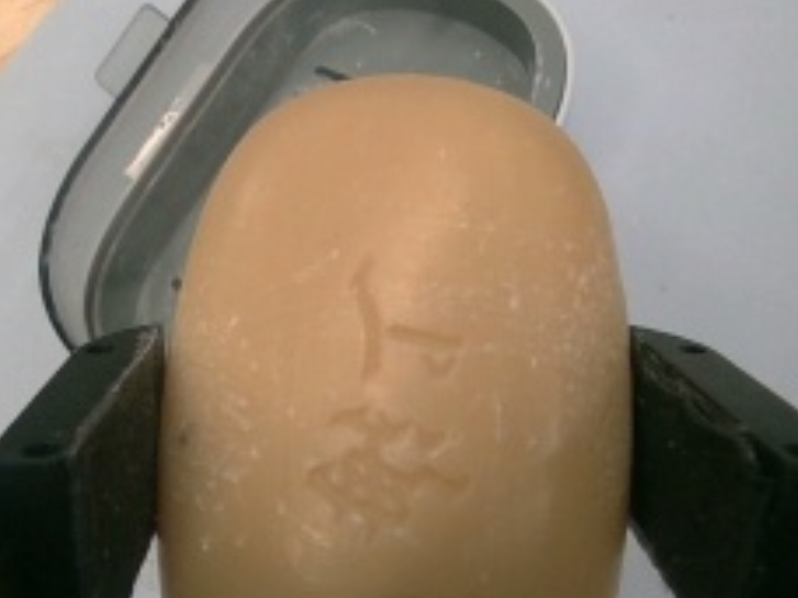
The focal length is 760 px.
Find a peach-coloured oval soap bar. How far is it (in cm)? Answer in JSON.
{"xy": [393, 449], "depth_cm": 7.8}
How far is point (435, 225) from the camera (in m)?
0.085
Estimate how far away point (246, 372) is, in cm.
8.4
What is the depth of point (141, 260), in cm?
18.6
